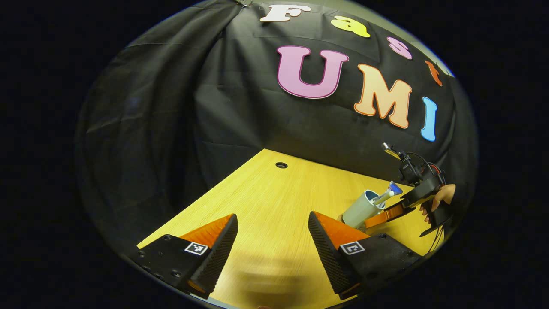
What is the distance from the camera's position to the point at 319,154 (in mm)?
675

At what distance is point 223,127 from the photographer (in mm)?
681

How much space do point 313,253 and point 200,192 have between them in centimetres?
84.0

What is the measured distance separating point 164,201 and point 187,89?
0.700 m

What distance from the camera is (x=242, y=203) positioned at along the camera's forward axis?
340 mm

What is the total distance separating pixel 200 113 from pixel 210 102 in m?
0.095

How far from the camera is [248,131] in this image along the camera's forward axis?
691mm

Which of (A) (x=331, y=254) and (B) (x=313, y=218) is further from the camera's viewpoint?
(B) (x=313, y=218)

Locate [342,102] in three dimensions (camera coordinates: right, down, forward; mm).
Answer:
(316, -286, 532)

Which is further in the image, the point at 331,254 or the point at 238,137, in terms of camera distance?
the point at 238,137

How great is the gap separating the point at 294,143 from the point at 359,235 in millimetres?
620

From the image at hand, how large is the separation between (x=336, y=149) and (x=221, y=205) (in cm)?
58.3

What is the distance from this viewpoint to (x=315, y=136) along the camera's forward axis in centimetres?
64.2

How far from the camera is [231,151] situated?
72.7 centimetres

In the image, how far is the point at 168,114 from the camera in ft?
1.576

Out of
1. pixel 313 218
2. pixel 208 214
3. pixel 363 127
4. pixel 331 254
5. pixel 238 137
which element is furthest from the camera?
pixel 238 137

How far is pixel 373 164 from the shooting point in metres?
0.603

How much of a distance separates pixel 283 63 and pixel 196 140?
665 mm

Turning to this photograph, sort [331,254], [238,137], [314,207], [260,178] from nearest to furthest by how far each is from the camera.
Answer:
[331,254] < [314,207] < [260,178] < [238,137]

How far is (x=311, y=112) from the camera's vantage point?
592 millimetres

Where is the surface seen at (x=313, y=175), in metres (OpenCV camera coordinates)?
(0.165, 0.091, 0.564)

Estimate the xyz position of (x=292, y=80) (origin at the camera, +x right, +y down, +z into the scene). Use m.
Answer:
(0.083, -0.394, 0.535)

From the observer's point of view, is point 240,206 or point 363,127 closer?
point 240,206
